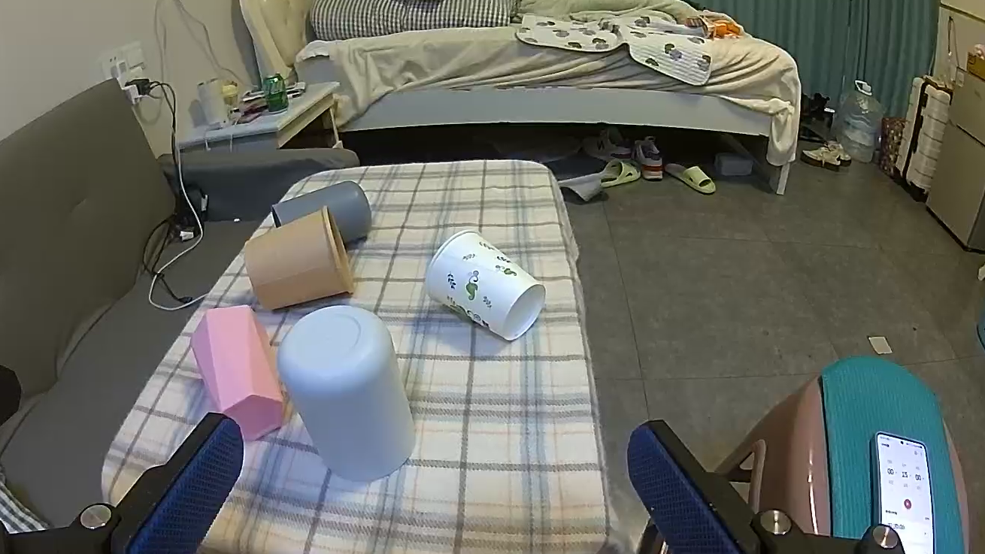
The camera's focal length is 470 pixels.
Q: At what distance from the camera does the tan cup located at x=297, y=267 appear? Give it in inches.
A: 16
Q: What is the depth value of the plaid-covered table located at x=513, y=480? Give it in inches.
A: 11
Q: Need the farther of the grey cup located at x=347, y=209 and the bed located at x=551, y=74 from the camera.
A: bed
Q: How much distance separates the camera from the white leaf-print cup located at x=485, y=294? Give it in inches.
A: 14
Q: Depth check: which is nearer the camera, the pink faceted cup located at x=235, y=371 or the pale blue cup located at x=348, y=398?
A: pale blue cup
